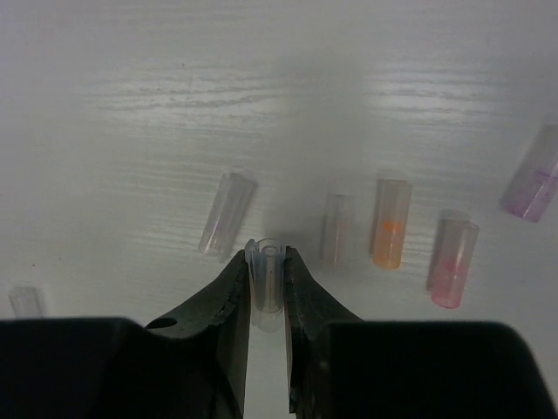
(1) So is the orange pen @ (394, 198) left of the fingers, or right of them?
Solution: right
(2) Given the gripper's current pointing direction, how far ahead of the fingertips is the orange pen @ (394, 198)?
Solution: ~0.023 meters
